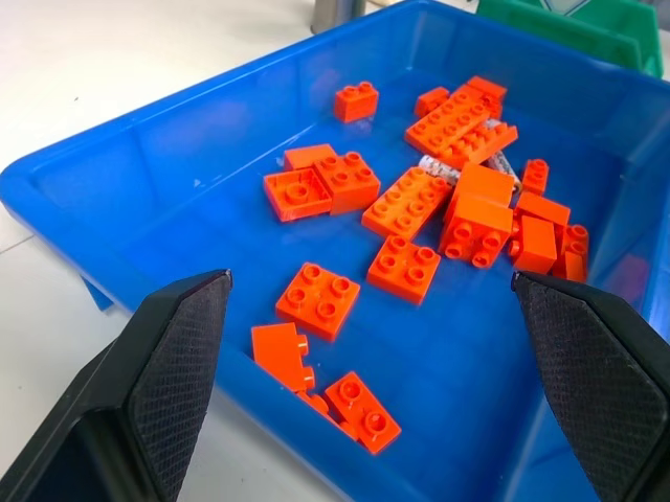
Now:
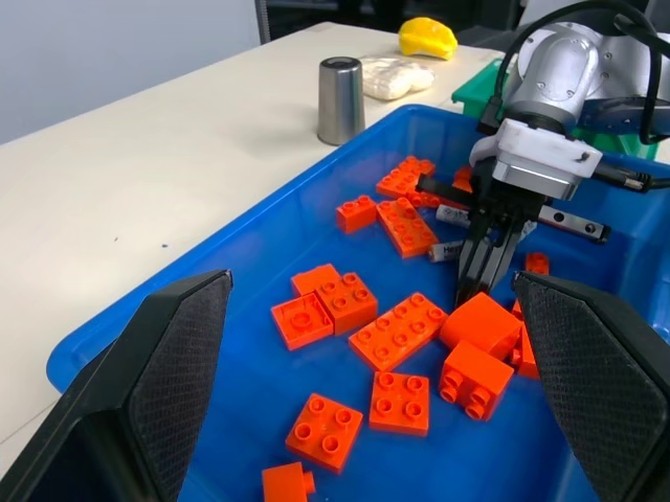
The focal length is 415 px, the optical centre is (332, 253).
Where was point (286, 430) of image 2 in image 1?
[277, 296]
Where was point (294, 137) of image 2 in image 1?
[285, 27]
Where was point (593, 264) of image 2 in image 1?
[590, 178]
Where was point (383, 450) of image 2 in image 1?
[380, 322]
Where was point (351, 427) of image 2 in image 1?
[348, 295]
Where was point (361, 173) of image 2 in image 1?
[364, 59]
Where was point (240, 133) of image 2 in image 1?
[224, 14]
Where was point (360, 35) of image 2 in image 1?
out of view
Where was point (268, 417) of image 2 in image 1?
[256, 284]
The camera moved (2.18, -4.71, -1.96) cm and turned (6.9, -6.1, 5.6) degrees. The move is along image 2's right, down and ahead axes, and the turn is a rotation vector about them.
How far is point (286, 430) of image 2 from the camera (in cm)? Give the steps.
Match in image 1: (277, 296)
Lens distortion: small
Without the rotation = (277, 296) rotated by (-6.9, 6.1, -5.6) degrees = (328, 350)
Parallax in y = 350 - 430 = -80 px
Pixels from centre = 350 - 253 = 97 px
Depth = (focal length · move down - pixels from centre · move ahead) / parallax = (415 · (-4.71) - 97 · (-1.96)) / (-80) = (-1954.65 - (-190.12)) / (-80) = -1764.53 / (-80) = 22.1 cm
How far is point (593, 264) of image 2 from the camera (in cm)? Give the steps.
Match in image 1: (590, 178)
Lens distortion: small
Without the rotation = (590, 178) rotated by (-6.9, 6.1, -5.6) degrees = (643, 197)
Parallax in y = 197 - 264 = -67 px
Pixels from centre = 197 - 253 = -56 px
Depth = (focal length · move down - pixels from centre · move ahead) / parallax = (415 · (-4.71) - (-56) · (-1.96)) / (-67) = (-1954.65 - 109.76) / (-67) = -2064.41 / (-67) = 30.8 cm
